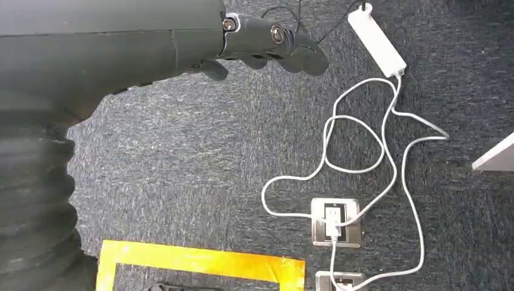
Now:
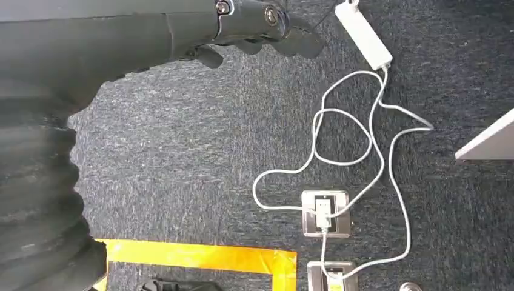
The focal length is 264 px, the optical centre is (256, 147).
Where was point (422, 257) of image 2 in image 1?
[436, 271]
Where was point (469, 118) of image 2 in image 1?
[487, 128]
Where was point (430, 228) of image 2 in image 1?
[446, 241]
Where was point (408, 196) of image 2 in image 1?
[422, 207]
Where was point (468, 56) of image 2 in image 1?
[486, 64]
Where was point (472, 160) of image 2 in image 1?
[490, 172]
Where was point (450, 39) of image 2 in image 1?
[467, 47]
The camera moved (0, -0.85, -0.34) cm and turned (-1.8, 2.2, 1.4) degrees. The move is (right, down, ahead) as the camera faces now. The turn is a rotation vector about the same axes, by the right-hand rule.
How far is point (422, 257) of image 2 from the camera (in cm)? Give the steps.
In image 1: (436, 271)
Lens distortion: small
Corrected for the turn = (436, 271) rotated by (1.8, -2.2, -1.4) degrees = (422, 254)
Disparity in y = 254 − 257 = -3 px, too small to triangulate
Depth ≈ 64.2 cm
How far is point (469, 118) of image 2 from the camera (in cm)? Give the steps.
In image 1: (487, 128)
Lens distortion: small
Corrected for the turn = (487, 128) rotated by (1.8, -2.2, -1.4) degrees = (470, 115)
Disparity in y = 115 − 118 = -3 px, too small to triangulate
Depth ≈ 69.8 cm
